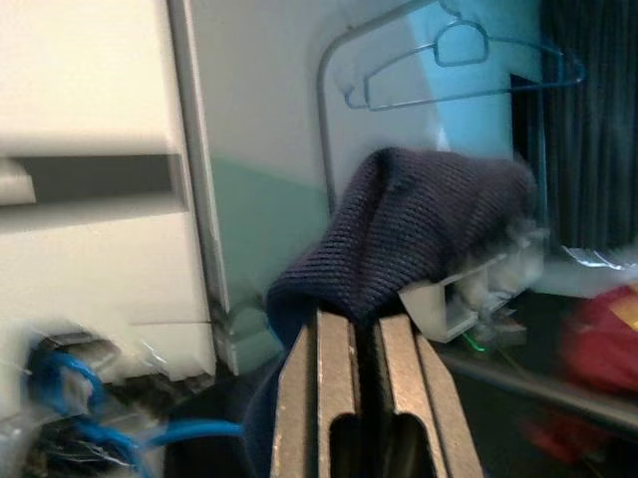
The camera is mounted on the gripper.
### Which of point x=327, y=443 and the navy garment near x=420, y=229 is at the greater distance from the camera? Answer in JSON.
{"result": "navy garment near x=420, y=229"}

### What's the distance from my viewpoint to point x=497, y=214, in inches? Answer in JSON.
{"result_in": 4.0}

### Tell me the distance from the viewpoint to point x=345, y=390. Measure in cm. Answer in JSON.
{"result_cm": 6.7}

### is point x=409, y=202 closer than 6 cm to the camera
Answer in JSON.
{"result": false}

